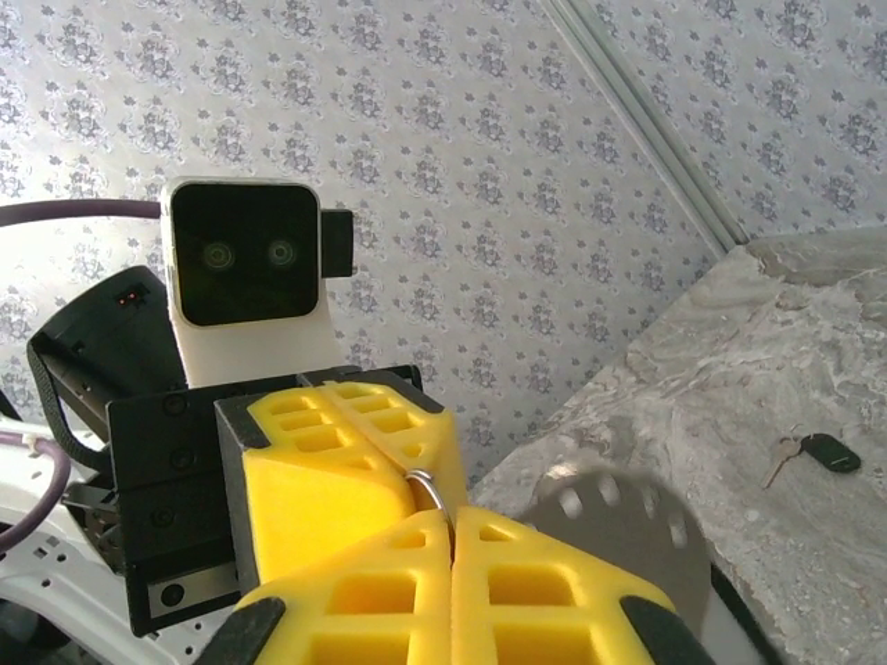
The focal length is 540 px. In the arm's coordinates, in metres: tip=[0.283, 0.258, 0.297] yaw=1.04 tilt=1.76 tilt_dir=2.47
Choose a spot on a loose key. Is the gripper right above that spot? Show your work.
Loose key: at (814, 452)
Going straight down, the gripper lands: below the picture
Gap right in the picture ~ 0.145 m
Gap up in the picture ~ 0.289 m
Picture right, in the arm's axes = (cos(yaw), sin(yaw)) = (cos(1.04), sin(1.04)) = (0.506, 0.862)
Picture up, in the arm's axes = (-sin(yaw), cos(yaw)) = (-0.862, 0.506)
Move = gap right * picture right + gap up * picture up = 0.145 * (0.506, 0.862) + 0.289 * (-0.862, 0.506) = (-0.176, 0.271) m
New position = tip + move = (0.283, 0.258) + (-0.176, 0.271) = (0.107, 0.529) m
Distance to move = sqrt((-0.176)**2 + 0.271**2) = 0.323 m
Lined up (within 0.02 m)? 0.323 >= 0.02, so no
